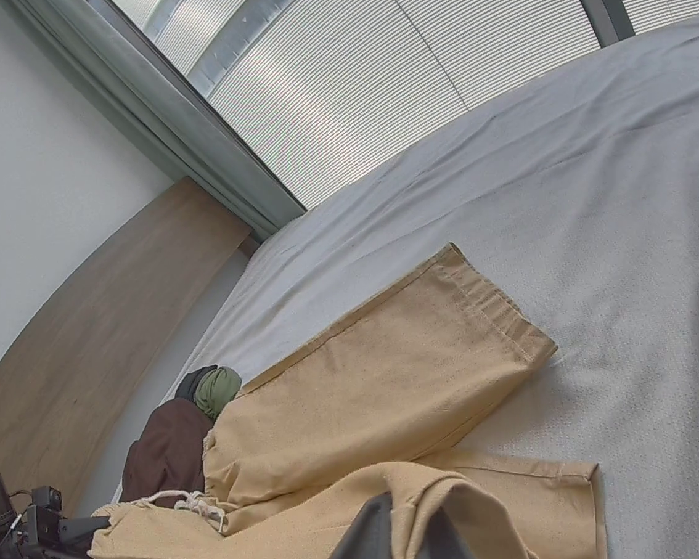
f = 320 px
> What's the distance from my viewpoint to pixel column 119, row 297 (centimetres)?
98.1 cm
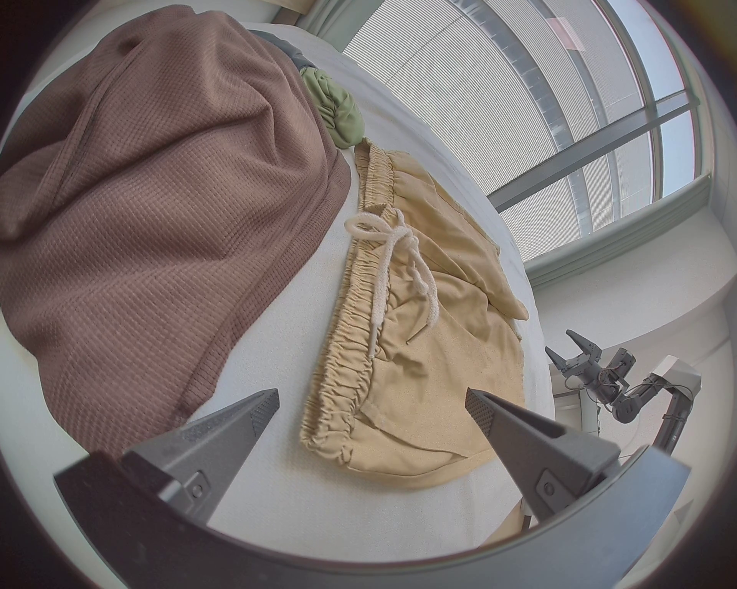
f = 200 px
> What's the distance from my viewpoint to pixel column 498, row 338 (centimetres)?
29.8 cm
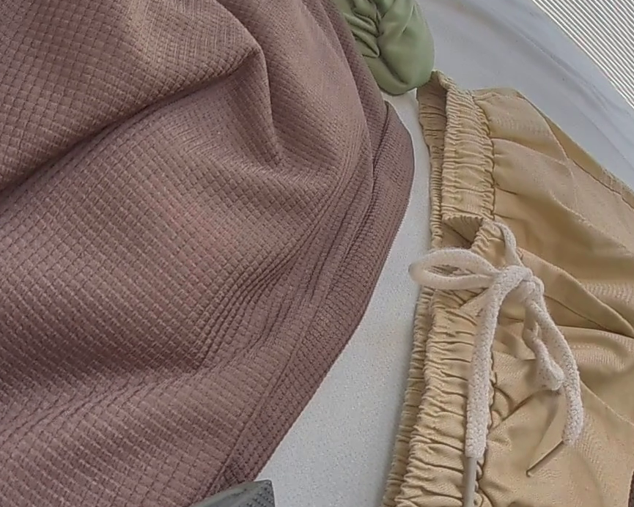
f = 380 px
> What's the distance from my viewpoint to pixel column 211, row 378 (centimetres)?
10.2 cm
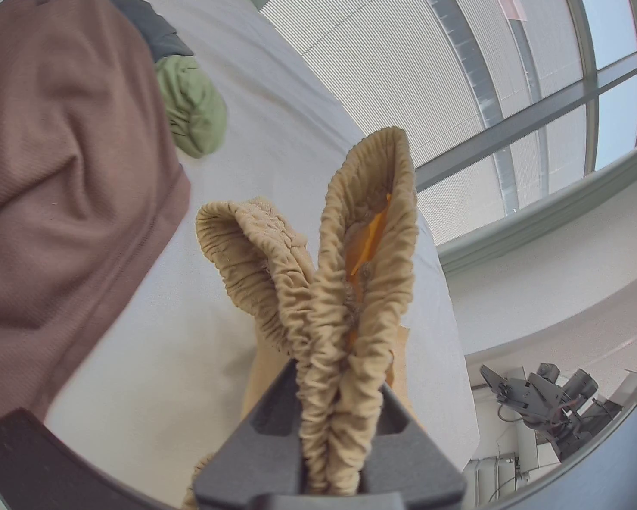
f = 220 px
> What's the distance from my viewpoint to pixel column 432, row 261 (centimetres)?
107.9 cm
